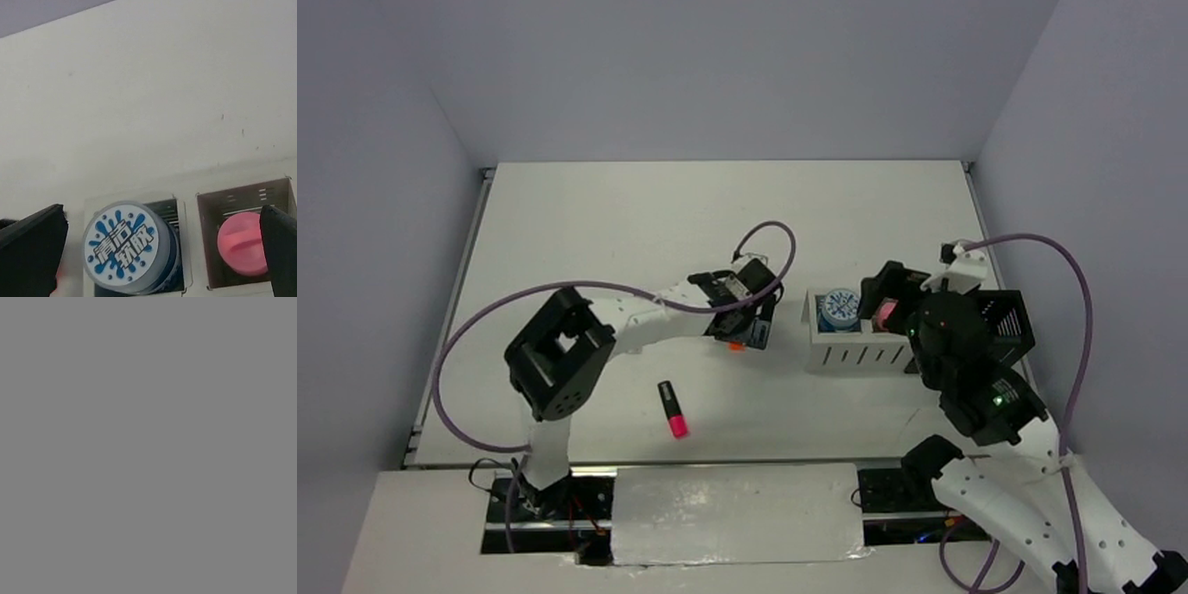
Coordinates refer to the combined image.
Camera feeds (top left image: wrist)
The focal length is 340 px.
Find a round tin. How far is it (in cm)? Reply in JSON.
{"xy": [129, 246], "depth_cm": 23.7}
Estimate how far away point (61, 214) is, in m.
0.147
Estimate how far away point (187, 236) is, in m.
0.263
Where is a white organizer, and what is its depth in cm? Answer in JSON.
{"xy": [190, 242], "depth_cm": 26.1}
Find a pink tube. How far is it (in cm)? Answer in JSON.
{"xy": [243, 243], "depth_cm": 22.5}
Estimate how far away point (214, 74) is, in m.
0.480
